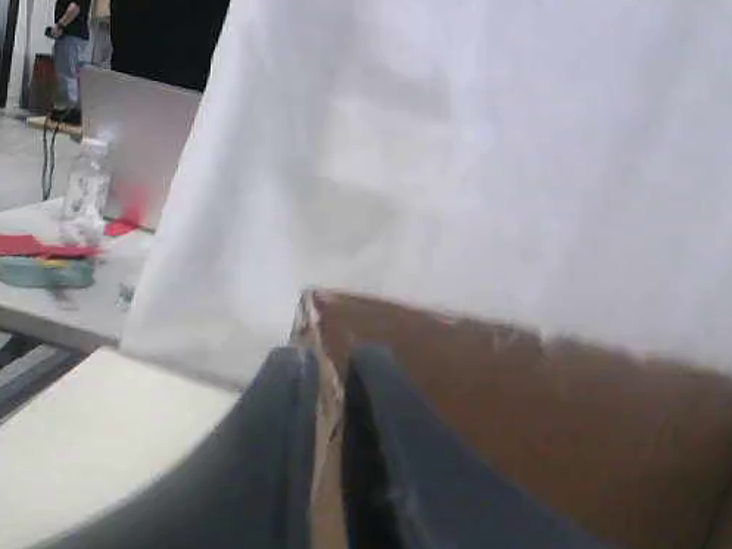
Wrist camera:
Prompt: The white cloth at column 502, row 108 — depth (cm)?
Response: 64.2

Prompt: How far is point column 105, row 111 from where the picture was taken (cm)?
Response: 111.1

Prompt: ok so point column 722, row 167 and point column 448, row 479, which one is further away from the camera in this shot
Response: point column 722, row 167

Prompt: What's the distance from my viewpoint to point column 622, row 49 (cm)?
Response: 63.3

Prompt: Depth estimate for point column 495, row 308, please. In cm, please.
Response: 68.4

Prompt: At what distance from the camera does point column 530, row 267 appear (cm)?
Response: 67.4

